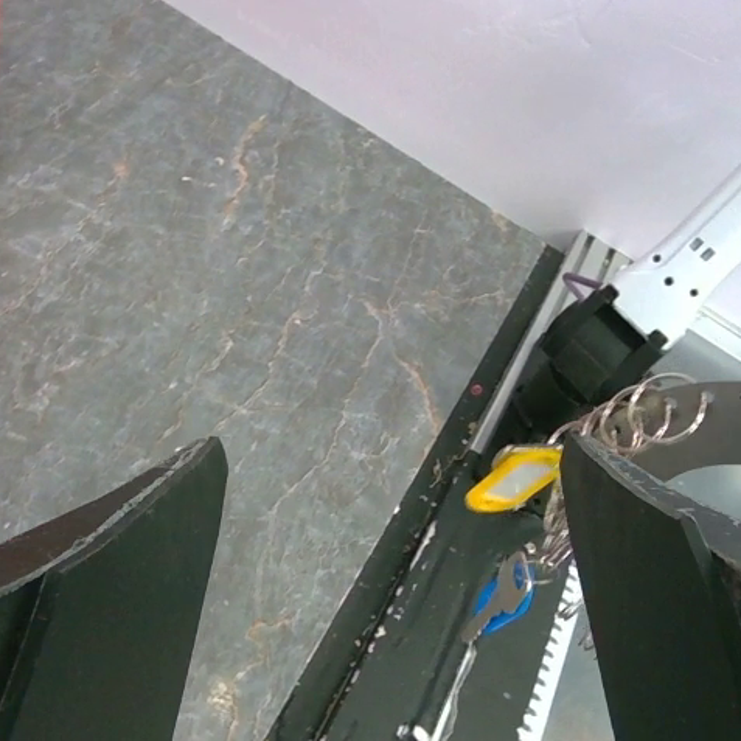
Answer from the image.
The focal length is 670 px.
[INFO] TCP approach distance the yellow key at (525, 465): 16.2 cm.
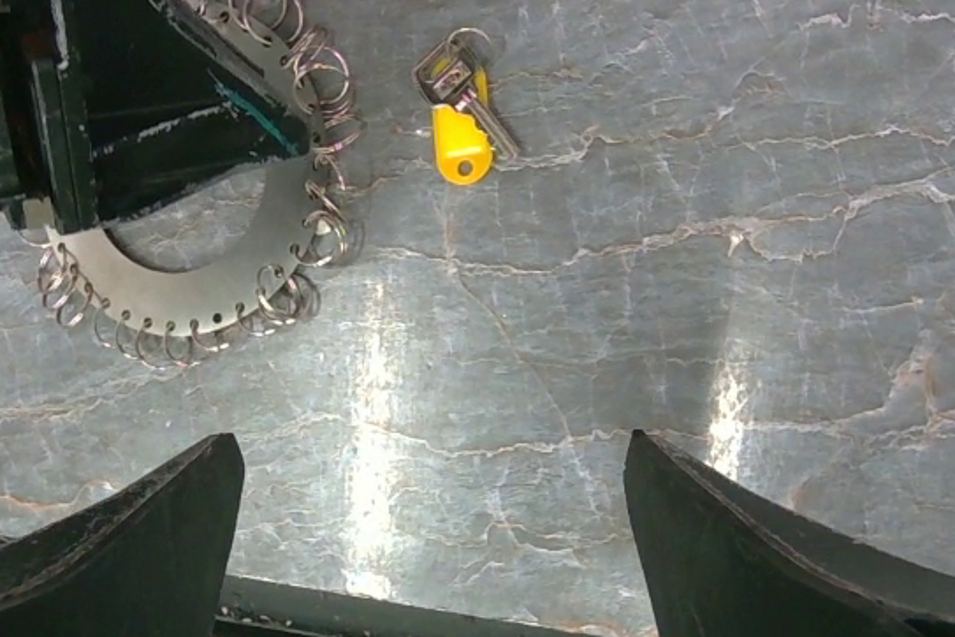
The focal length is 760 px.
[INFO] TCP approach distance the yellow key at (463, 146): 16.5 cm.
